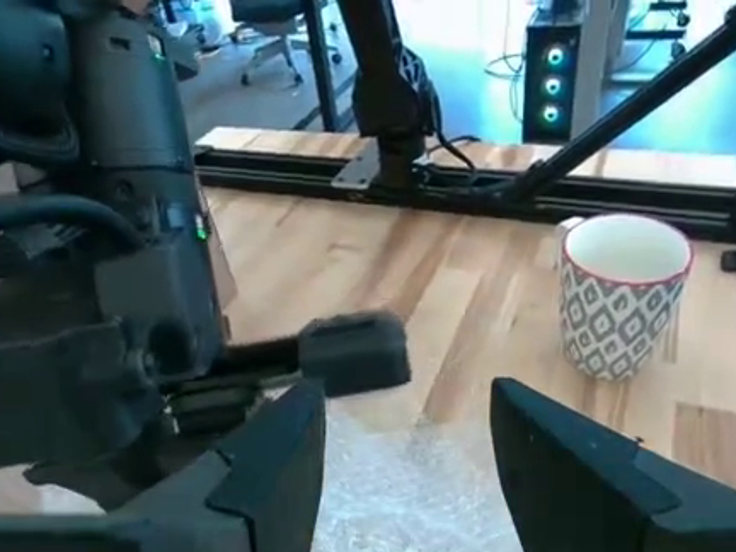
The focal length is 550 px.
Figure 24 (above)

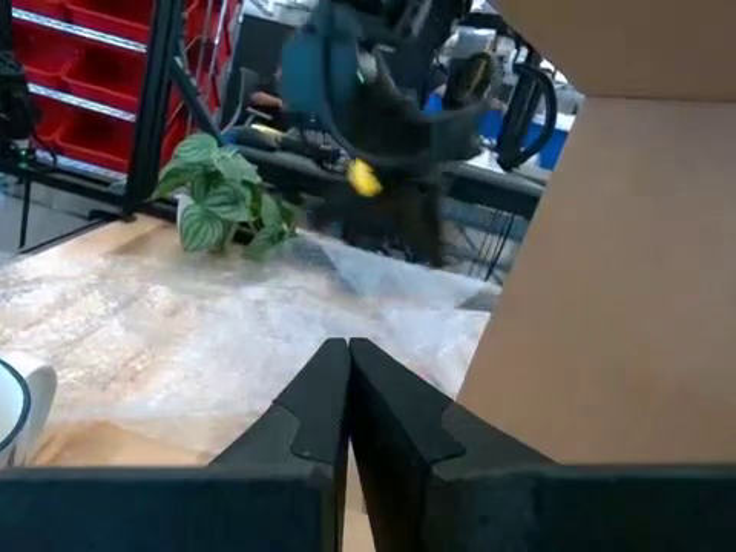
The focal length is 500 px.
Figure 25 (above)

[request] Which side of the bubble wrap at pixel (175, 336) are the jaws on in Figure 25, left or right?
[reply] right
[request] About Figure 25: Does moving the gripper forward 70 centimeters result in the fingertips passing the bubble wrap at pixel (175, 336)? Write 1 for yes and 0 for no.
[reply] 1
